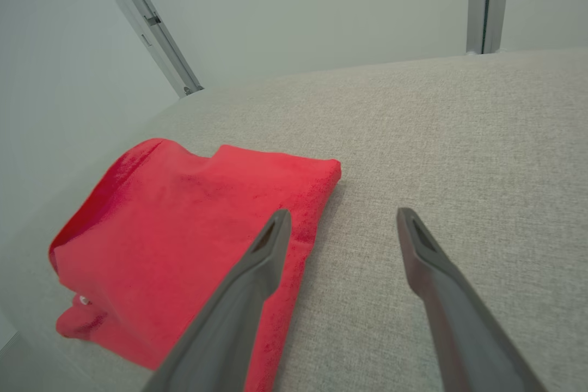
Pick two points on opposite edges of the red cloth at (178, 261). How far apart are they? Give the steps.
Real size ≈ 15.6 cm
Opposite edges: (145, 366), (213, 156)
Apparent size = √((213 − 145)² + (366 − 156)²) = 221 px
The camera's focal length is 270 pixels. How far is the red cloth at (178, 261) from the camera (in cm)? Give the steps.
Distance = focal length × real size ÷ apparent size = 270 × 15.6 ÷ 221 = 19.1 cm
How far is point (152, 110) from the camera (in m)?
0.890
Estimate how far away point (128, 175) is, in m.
0.254
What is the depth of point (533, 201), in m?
0.169
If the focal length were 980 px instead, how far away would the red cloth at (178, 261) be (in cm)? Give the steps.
Distance = focal length × real size ÷ apparent size = 980 × 15.6 ÷ 221 = 69.2 cm
